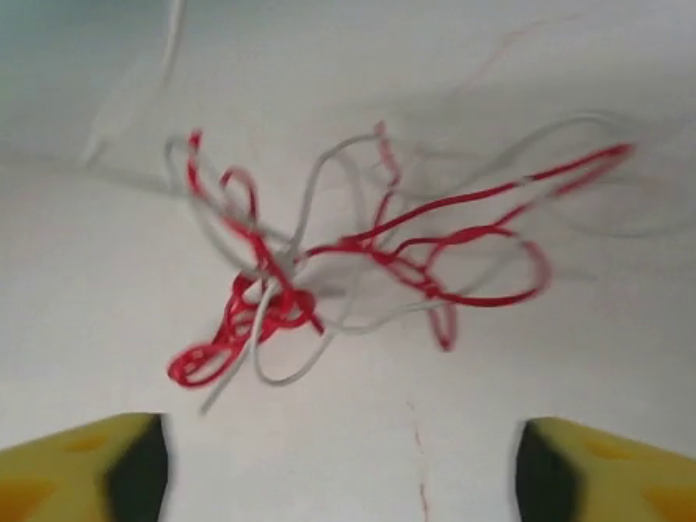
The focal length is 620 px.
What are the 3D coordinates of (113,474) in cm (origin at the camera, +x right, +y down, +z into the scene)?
(-2.9, 2.6, 7.6)

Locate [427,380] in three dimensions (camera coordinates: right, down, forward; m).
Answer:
(0.024, 0.036, 0.191)

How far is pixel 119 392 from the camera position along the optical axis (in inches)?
10.46

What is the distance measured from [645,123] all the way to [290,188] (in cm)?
12.1

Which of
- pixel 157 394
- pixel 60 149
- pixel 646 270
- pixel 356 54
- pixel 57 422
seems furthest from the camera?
pixel 60 149

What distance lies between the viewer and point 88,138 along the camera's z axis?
12.07 inches

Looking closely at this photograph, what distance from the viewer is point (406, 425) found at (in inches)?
7.57

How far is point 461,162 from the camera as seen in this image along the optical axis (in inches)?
7.64

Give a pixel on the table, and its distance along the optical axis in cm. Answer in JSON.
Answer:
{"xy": [651, 38], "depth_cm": 16.8}

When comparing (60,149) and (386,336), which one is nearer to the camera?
(386,336)

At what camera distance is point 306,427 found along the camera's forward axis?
0.212m

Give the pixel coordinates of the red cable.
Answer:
(276, 315)

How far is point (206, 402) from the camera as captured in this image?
0.238 metres

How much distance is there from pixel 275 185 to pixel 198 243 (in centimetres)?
4.4

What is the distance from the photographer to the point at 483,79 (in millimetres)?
194

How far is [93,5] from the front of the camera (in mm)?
323

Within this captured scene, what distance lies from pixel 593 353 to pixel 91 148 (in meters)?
0.251

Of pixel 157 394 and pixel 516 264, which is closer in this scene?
pixel 516 264

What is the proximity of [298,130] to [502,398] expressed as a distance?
4.77 inches
